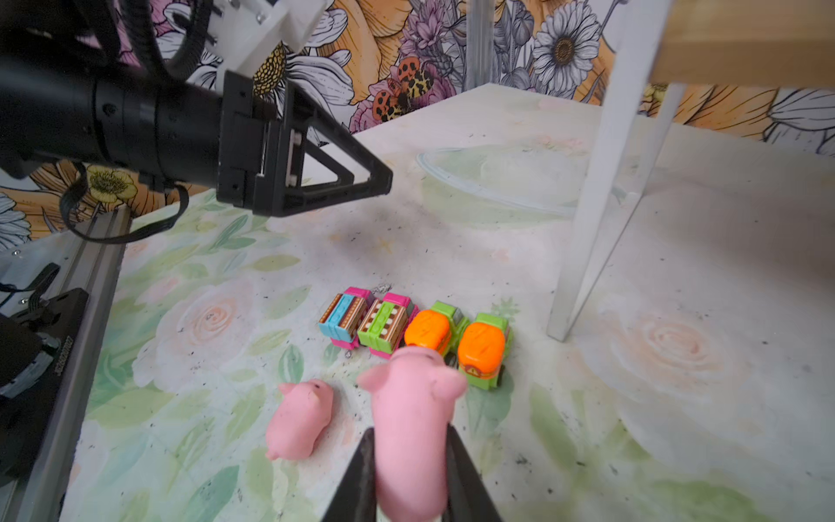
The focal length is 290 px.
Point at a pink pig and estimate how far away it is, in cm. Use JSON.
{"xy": [300, 421], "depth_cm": 17.1}
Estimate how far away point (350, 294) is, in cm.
22.4
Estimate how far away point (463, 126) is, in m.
0.494
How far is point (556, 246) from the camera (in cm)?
27.2
